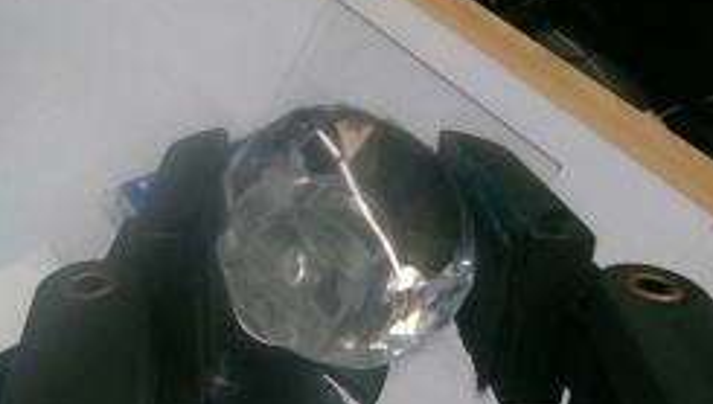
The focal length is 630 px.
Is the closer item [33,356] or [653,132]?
[33,356]

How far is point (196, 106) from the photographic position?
364 mm

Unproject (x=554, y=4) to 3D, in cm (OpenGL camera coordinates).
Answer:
(59.8, 60.7, -198.2)

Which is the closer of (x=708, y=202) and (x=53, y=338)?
(x=53, y=338)

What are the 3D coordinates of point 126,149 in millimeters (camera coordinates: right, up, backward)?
(-124, 28, -327)

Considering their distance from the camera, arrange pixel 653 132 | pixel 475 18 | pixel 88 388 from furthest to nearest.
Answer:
1. pixel 475 18
2. pixel 653 132
3. pixel 88 388

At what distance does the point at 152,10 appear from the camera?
422mm

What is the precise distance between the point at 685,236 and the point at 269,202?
1.223ft

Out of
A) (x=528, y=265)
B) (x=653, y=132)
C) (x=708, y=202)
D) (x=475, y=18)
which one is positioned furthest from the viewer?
(x=475, y=18)

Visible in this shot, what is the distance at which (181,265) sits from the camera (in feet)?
0.249

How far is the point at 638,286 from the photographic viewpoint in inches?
3.00

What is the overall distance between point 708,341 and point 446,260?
0.032m

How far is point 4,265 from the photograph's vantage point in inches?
10.27

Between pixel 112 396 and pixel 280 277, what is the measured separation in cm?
3.5

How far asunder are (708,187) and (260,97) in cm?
32.5

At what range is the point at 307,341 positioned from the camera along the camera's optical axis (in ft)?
0.284

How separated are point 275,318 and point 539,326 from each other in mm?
34

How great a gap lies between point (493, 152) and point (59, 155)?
0.898 feet

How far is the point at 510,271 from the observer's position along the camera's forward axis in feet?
0.268

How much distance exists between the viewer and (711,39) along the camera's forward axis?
5.582ft

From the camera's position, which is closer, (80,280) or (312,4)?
(80,280)

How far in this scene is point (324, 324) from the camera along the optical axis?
87 mm

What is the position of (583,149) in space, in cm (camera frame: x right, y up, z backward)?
(14.9, 3.6, -43.9)
